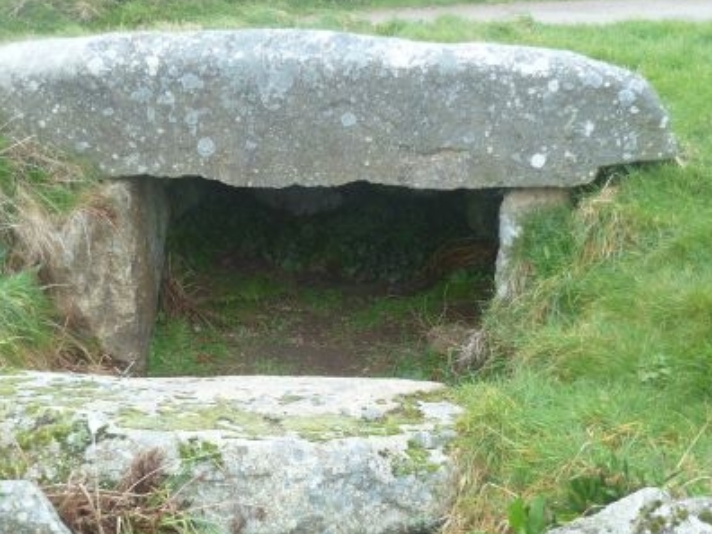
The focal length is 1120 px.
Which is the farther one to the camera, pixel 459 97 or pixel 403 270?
pixel 403 270

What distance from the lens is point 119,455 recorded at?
3958 millimetres

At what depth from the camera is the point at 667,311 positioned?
207 inches

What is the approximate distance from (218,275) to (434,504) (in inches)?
157

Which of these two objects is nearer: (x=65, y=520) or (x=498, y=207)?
(x=65, y=520)

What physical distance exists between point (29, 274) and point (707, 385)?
3343mm

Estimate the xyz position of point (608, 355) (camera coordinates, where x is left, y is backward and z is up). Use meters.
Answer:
(-1.12, -5.07, -0.40)

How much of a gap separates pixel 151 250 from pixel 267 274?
1.24 meters

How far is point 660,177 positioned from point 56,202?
130 inches

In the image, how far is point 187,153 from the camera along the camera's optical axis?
6.26 m

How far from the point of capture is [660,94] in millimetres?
7356

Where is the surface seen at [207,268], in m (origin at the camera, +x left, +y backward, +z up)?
(1.04, -7.83, -0.01)

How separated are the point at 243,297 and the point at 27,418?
3.48m

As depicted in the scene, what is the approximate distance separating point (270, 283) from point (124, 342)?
5.49 ft

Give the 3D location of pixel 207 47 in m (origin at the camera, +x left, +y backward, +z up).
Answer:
(0.82, -6.23, 1.21)

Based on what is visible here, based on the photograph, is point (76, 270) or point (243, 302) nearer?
point (76, 270)

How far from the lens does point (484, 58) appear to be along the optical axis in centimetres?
615

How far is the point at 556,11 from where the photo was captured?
11911 mm

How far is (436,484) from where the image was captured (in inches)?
162

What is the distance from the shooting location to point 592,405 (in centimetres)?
460

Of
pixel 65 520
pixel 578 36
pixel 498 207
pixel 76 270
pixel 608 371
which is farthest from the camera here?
pixel 578 36

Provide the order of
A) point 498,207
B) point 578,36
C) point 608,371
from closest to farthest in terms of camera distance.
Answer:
point 608,371 < point 498,207 < point 578,36

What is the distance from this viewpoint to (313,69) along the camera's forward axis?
20.2ft
